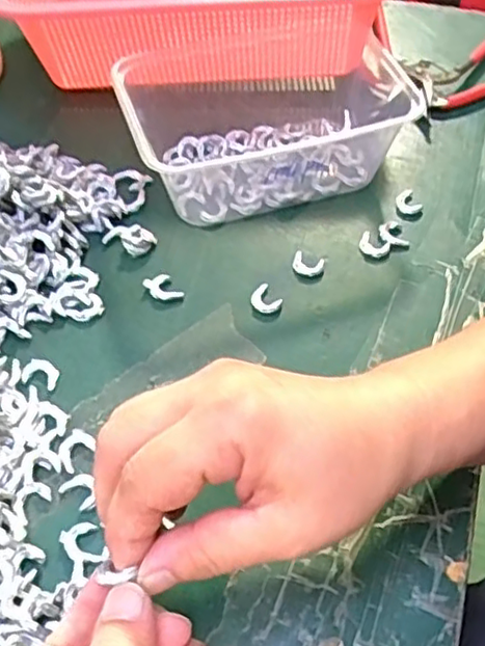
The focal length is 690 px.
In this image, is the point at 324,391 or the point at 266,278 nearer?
the point at 324,391

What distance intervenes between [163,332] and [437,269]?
0.158m

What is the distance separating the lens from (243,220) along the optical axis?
0.416 m

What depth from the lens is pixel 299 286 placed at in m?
0.386

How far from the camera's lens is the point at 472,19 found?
552 mm

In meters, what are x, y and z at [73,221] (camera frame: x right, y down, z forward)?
(-0.097, -0.057, 0.407)

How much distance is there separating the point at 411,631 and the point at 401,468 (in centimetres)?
8.4

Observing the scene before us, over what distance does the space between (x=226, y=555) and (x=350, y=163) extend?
11.56 inches

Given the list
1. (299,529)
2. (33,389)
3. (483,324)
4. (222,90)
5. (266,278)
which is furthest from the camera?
(222,90)

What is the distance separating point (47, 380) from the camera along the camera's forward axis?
348 mm

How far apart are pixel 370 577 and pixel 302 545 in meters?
0.078

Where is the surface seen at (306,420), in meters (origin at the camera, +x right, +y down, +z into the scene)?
(0.021, 0.031, 0.217)

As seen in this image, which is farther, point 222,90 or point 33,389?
point 222,90

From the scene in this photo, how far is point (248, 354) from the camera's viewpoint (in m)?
0.358

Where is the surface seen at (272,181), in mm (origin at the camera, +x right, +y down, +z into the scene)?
(19, -86, 426)

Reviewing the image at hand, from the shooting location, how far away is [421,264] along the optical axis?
393 millimetres

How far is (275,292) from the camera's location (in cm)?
38.2

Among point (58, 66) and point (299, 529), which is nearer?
point (299, 529)

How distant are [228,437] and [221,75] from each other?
1.126ft

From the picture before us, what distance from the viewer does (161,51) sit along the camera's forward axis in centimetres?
46.6

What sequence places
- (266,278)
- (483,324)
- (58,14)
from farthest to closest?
(58,14), (266,278), (483,324)

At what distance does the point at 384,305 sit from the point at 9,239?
20.7cm

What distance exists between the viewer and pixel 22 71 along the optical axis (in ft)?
1.658
